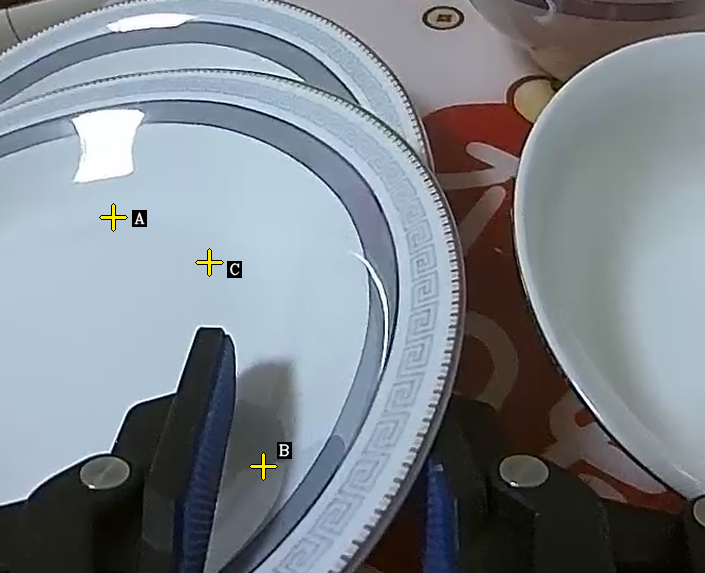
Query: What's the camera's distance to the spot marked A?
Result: 17.2 cm.
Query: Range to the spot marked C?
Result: 15.5 cm.
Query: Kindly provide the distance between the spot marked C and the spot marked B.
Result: 6.0 cm.
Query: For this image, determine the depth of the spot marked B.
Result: 11.2 cm.
